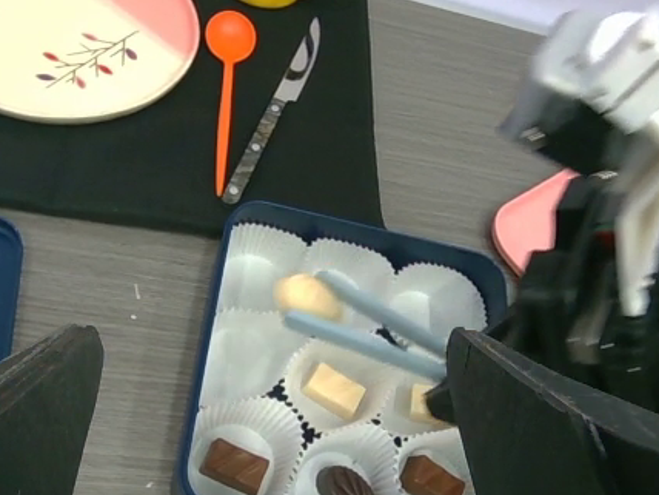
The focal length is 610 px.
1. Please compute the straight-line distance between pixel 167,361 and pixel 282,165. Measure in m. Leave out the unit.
0.171
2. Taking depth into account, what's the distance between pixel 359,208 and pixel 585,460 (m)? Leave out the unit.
0.368
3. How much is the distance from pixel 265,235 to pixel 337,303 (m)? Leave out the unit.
0.064
